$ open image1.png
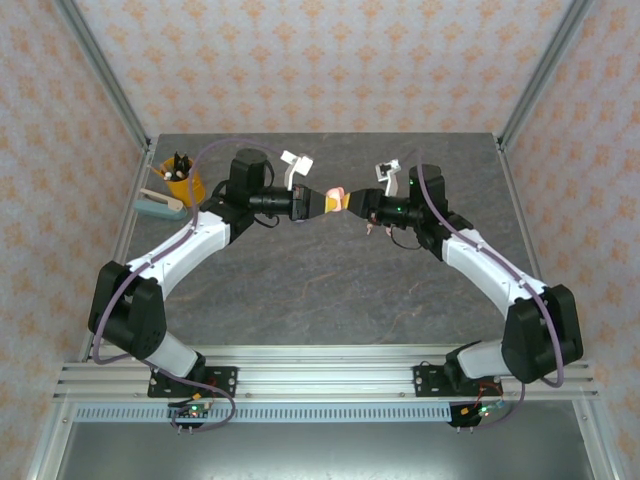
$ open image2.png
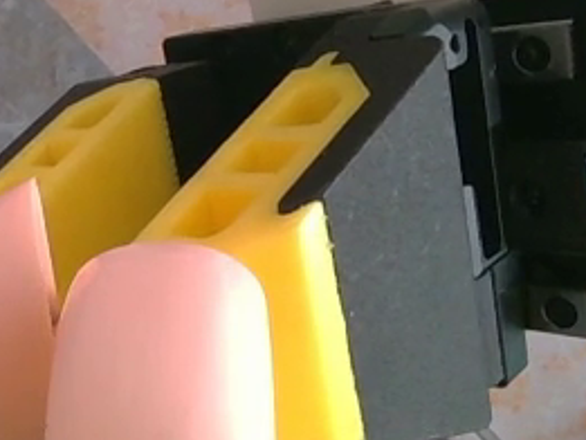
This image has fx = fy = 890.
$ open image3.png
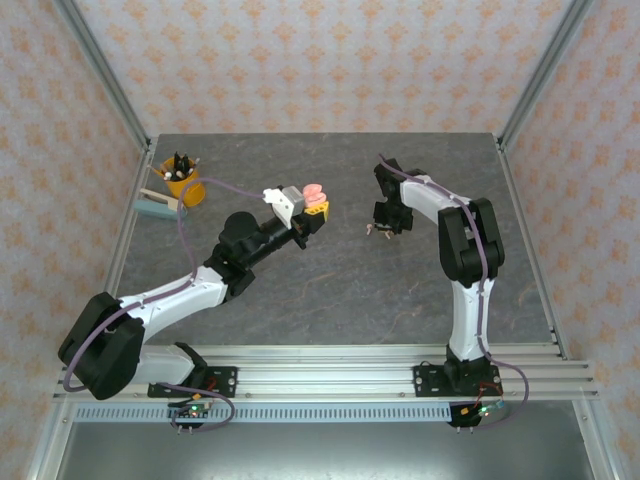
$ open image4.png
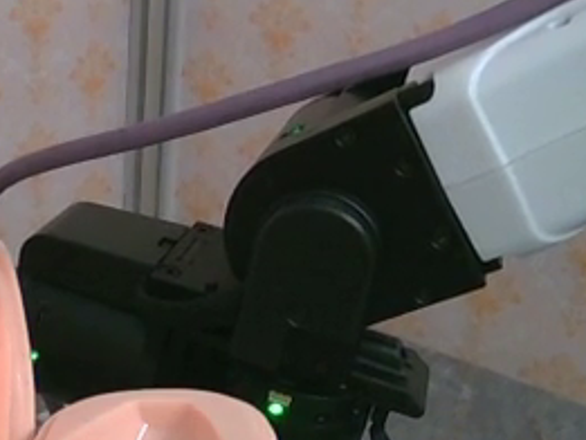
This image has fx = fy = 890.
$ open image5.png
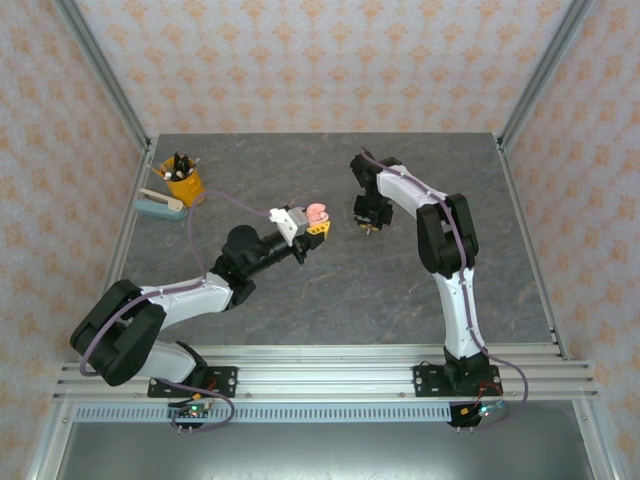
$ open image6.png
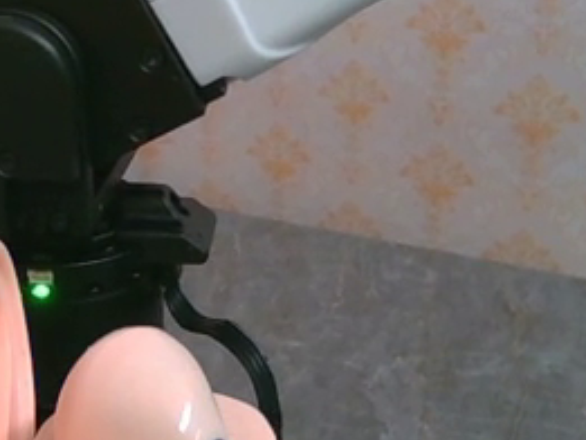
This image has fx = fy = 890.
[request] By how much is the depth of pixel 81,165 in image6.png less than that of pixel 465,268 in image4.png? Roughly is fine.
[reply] 0.04m
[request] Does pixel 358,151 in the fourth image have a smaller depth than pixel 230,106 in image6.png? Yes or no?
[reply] Yes
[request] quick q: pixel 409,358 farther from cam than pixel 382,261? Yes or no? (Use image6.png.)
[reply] No
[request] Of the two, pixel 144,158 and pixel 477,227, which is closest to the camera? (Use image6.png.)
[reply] Pixel 477,227
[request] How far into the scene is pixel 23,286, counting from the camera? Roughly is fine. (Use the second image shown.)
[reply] 0.11m
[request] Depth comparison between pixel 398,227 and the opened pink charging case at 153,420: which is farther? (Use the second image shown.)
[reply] Pixel 398,227
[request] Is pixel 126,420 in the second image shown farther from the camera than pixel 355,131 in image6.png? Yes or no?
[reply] No
